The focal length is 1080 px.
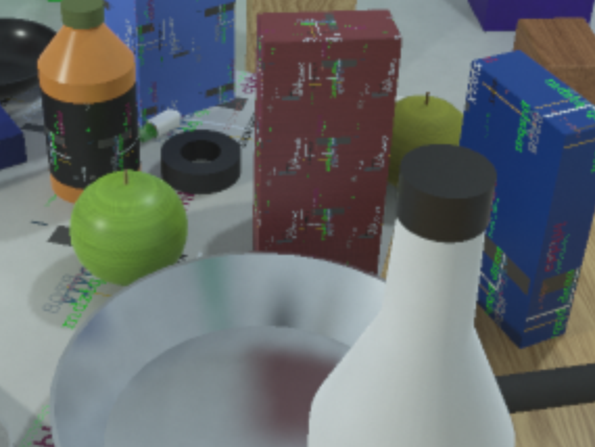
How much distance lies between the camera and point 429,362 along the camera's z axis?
365 millimetres

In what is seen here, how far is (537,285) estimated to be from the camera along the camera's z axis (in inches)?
26.70

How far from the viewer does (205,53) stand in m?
0.894

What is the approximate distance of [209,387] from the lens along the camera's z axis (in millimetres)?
665

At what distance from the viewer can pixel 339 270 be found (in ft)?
2.291

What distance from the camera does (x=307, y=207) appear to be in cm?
71.6

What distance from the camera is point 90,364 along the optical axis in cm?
64.1

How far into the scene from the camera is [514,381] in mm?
618

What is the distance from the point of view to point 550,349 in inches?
28.03
